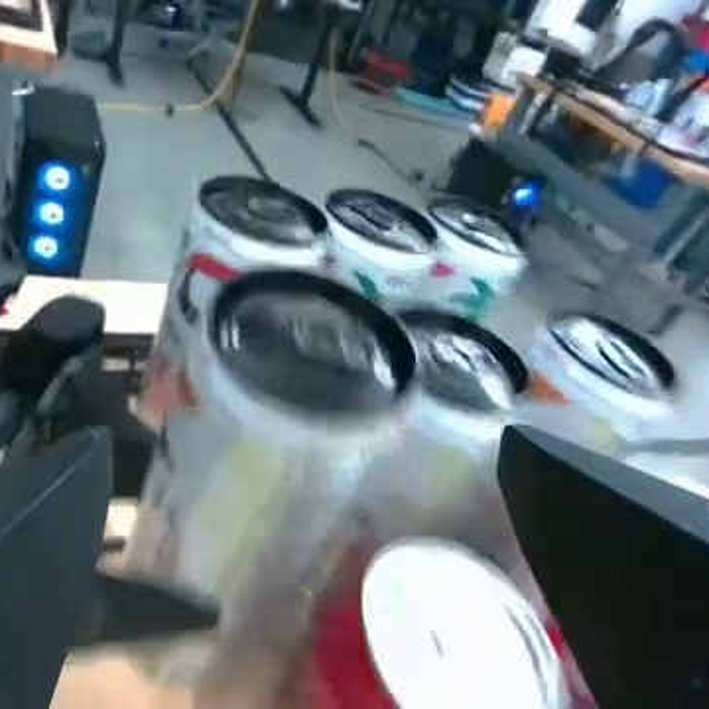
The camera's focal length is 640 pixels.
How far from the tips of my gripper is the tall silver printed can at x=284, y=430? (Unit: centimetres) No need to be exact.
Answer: The fingertips are 4 cm from the tall silver printed can at x=284, y=430.
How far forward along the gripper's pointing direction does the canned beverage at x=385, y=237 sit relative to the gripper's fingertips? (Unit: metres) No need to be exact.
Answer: Roughly 0.18 m.
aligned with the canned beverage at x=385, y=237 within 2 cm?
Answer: No
